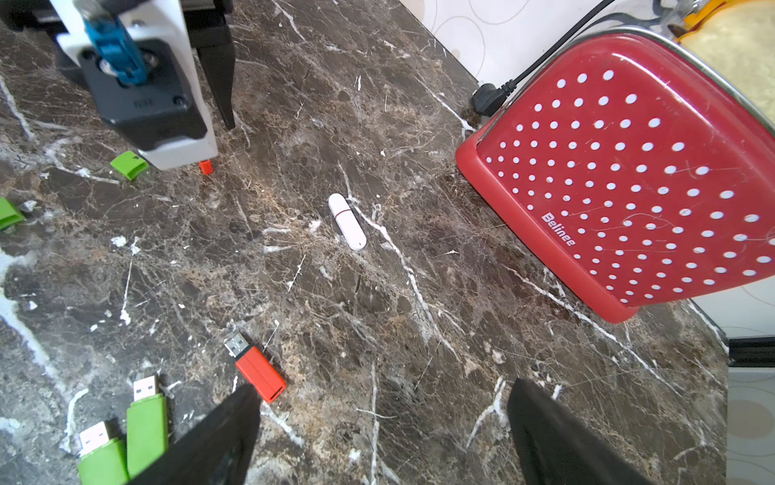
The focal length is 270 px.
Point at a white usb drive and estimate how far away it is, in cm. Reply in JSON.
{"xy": [348, 227], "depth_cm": 26.7}
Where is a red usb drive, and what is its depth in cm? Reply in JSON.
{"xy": [259, 374], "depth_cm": 20.1}
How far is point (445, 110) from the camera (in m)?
0.39
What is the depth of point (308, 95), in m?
0.32
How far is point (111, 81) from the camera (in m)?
0.11
